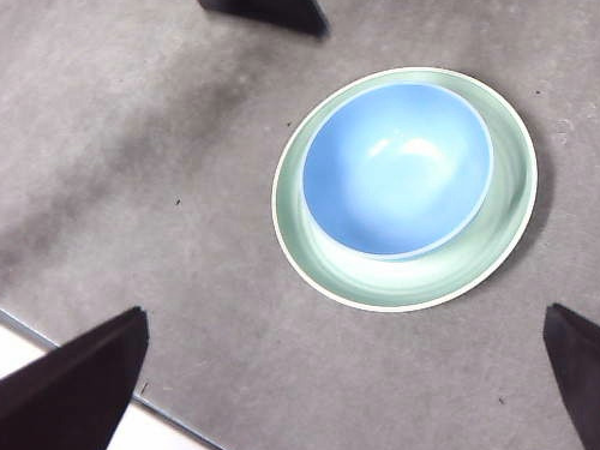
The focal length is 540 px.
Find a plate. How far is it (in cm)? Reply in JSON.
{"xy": [510, 183], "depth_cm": 39.7}
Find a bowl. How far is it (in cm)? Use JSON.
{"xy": [396, 169], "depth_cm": 43.3}
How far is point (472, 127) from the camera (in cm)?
38.3
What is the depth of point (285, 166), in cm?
44.2
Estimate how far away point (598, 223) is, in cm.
37.0
